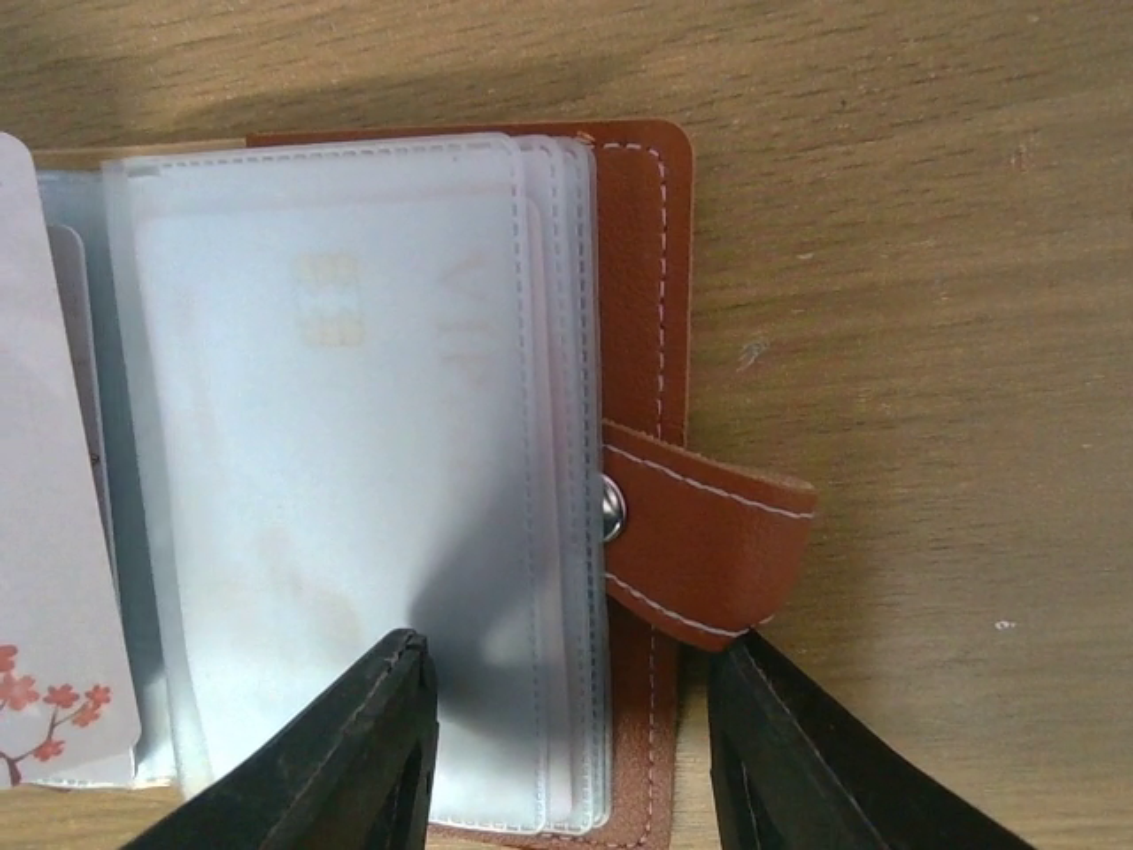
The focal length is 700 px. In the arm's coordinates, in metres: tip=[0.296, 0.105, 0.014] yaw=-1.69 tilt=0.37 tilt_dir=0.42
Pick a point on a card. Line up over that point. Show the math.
Card: pixel (68, 712)
Where the gripper would land: (572, 665)
Gap right in the picture ≈ -0.069 m
Gap up in the picture ≈ -0.005 m
Picture right, in the arm's axes = (cos(yaw), sin(yaw)) = (cos(-1.69), sin(-1.69)) = (-0.119, -0.993)
Picture up, in the arm's axes = (-sin(yaw), cos(yaw)) = (0.993, -0.119)
Move = gap right · picture right + gap up · picture up = -0.069 · (-0.119, -0.993) + (-0.005) · (0.993, -0.119) = (0.003, 0.069) m
Goal = tip + move = (0.296, 0.105) + (0.003, 0.069) = (0.299, 0.174) m
Length of the move = √(0.003² + 0.069²) = 0.069 m
Lined up before the move (within 0.02 m)? 0.069 ≥ 0.02, so no
